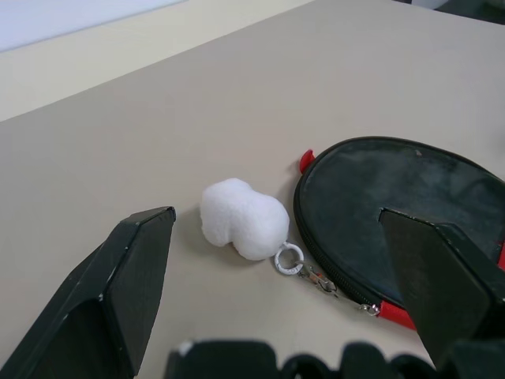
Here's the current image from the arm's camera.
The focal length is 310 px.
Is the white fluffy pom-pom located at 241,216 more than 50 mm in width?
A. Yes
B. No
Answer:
B
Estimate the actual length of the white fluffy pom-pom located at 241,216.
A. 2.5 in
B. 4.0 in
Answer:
A
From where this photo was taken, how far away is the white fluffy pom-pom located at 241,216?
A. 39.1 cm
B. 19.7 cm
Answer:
B
